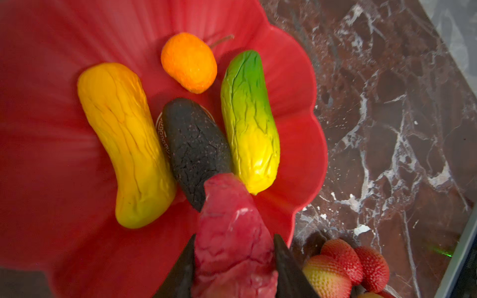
Question: To place the fruit bowl located at (63,236) at the red strawberry located at (335,248), which direction across the image would it travel, left or right?
Answer: Right

Question: From the camera's view, to reach the red fruit located at (327,276), which way must the small orange ball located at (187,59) travel horizontally?
Answer: Right

Question: Camera directions only: what left/right, up/down and forward/back move takes the red fruit located at (327,276) to the green-yellow fruit located at (250,127)?
Answer: 3 inches to the left, then 5 inches up, then 0 inches back

Question: Compared to the fruit bowl located at (63,236), is the green-yellow fruit located at (250,127) down or up on screen?
Answer: Up

